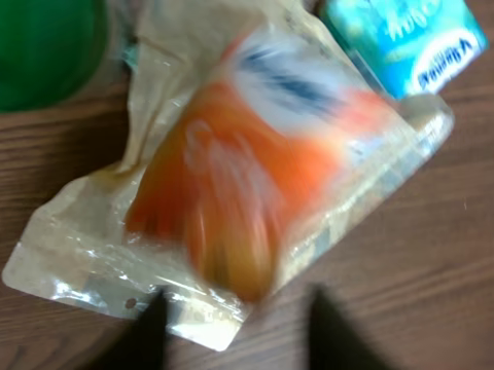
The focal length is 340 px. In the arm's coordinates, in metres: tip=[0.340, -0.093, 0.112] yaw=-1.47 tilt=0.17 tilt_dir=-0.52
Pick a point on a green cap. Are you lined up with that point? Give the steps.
Green cap: pixel (1, 56)
Where the gripper would land: (201, 179)
Gap right in the picture ≈ -0.064 m
Gap up in the picture ≈ 0.068 m
Picture right, in the arm's axes = (cos(yaw), sin(yaw)) = (cos(-1.47), sin(-1.47)) = (0.101, -0.995)
Picture up, in the arm's axes = (-sin(yaw), cos(yaw)) = (0.995, 0.101)
Move = gap right · picture right + gap up · picture up = -0.064 · (0.101, -0.995) + 0.068 · (0.995, 0.101) = (0.061, 0.071) m
Goal = tip + move = (0.340, -0.093) + (0.061, 0.071) = (0.401, -0.022) m
Length of the move = √(0.061² + 0.071²) = 0.094 m
Lined up (within 0.02 m)? 0.094 ≥ 0.02, so no
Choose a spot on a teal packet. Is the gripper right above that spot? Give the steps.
Teal packet: pixel (411, 41)
Where the gripper would land: (201, 179)
Gap right in the picture ≈ 0.103 m
Gap up in the picture ≈ 0.080 m
Picture right, in the arm's axes = (cos(yaw), sin(yaw)) = (cos(-1.47), sin(-1.47)) = (0.101, -0.995)
Picture up, in the arm's axes = (-sin(yaw), cos(yaw)) = (0.995, 0.101)
Move = gap right · picture right + gap up · picture up = 0.103 · (0.101, -0.995) + 0.080 · (0.995, 0.101) = (0.090, -0.094) m
Goal = tip + move = (0.340, -0.093) + (0.090, -0.094) = (0.430, -0.187) m
Length of the move = √(0.090² + (-0.094)²) = 0.130 m
Lined up (within 0.02 m)? 0.130 ≥ 0.02, so no
